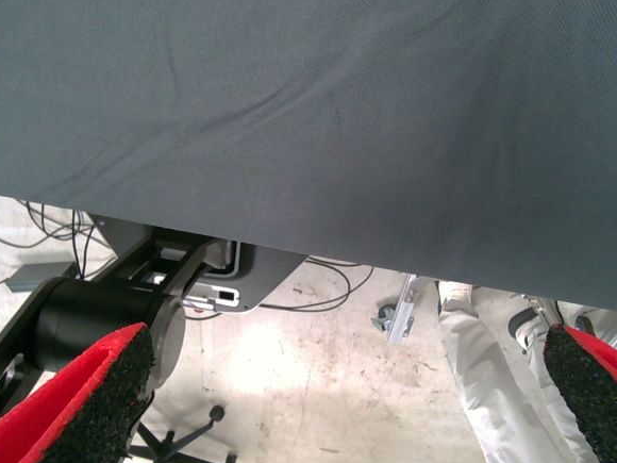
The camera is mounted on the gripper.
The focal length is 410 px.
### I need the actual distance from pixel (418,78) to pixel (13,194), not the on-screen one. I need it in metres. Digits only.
0.230

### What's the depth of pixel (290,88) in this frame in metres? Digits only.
0.194

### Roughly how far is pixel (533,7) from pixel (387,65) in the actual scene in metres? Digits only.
0.062

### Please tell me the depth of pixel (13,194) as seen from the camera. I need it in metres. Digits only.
0.236

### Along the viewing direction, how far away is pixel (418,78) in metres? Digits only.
0.186

